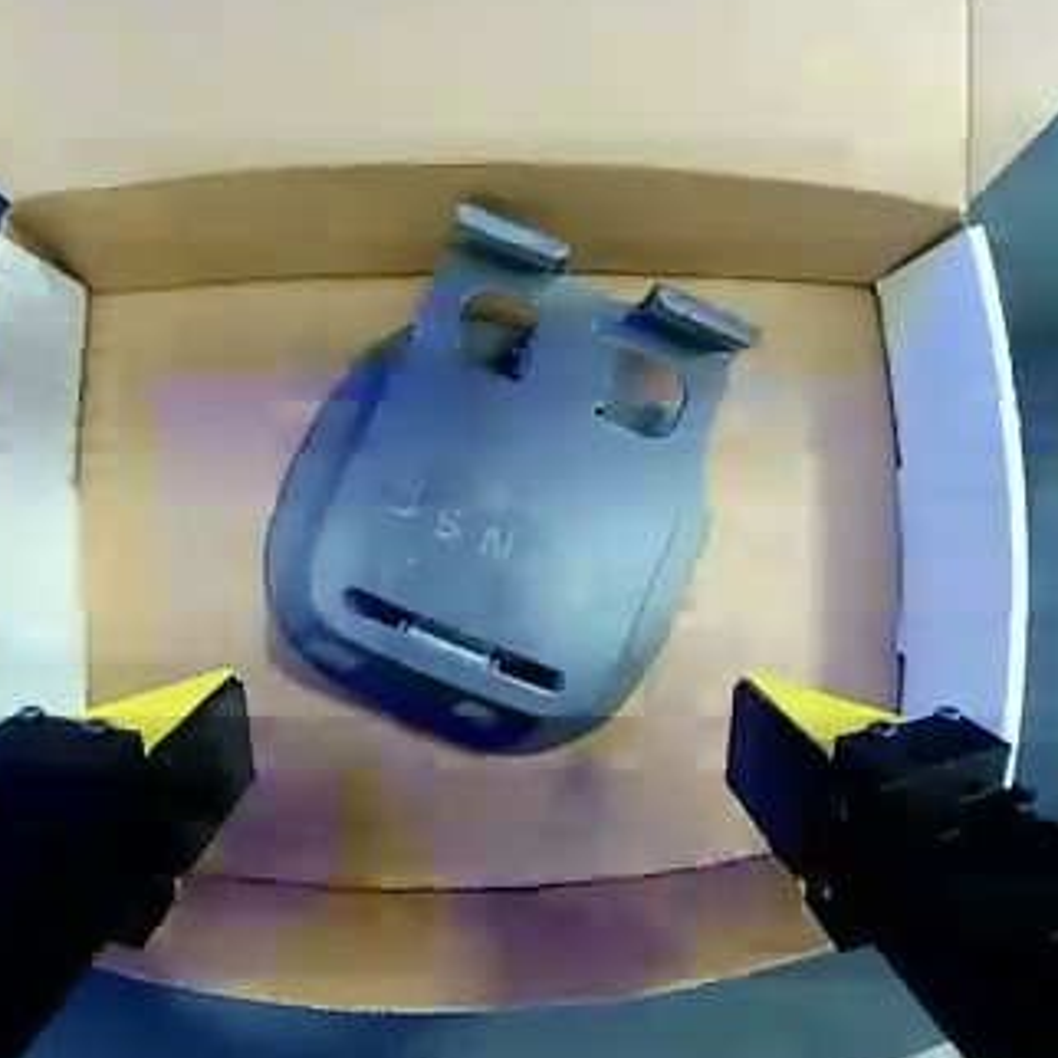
Input: Verify: width of the stand at pixel column 491, row 501 > 10 centimeters? Format: JSON
Output: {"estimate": false}
